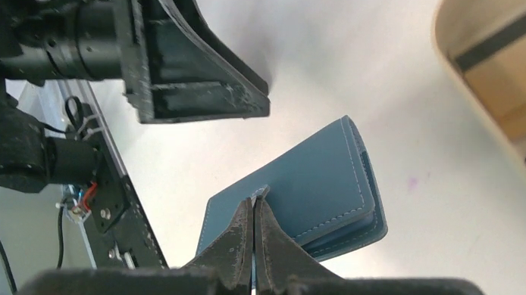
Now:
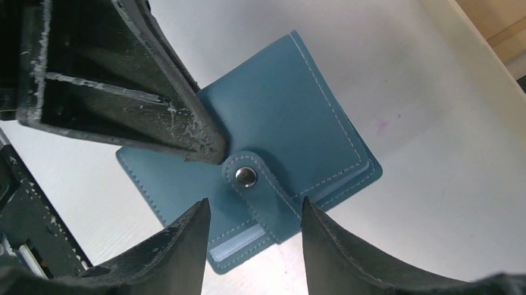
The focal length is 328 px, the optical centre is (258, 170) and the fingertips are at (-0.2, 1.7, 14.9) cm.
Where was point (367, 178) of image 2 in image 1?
[371, 231]
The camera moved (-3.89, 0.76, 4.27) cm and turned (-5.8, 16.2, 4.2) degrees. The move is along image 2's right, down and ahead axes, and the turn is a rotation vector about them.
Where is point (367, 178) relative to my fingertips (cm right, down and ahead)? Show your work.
In image 1: (371, 231)
Lens distortion: small
With the camera's turn undone = (371, 231) rotated by (5.8, -16.2, -4.2) degrees = (276, 190)
Parallax in x = 276 - 367 = -91 px
Pixels from centre = 276 - 258 = 18 px
Depth = (focal length · move right - pixels from centre · move ahead) / parallax = (328 · (-3.89) - 18 · 4.27) / (-91) = (-1275.92 - 76.86) / (-91) = -1352.78 / (-91) = 14.9 cm
Right of the camera = (x - centre x) · depth / focal length = (367 - 258) · 14.9 / 328 = 5.0 cm
Down from the camera = (y - centre y) · depth / focal length = (178 - 170) · 14.9 / 328 = 0.4 cm
Offset = (right, down, depth) - fingertips = (5.0, 0.4, 14.9) - (-0.2, 1.7, 14.9) = (5.2, -1.3, 0.0) cm
If I closed now, would that point be between the fingertips? no
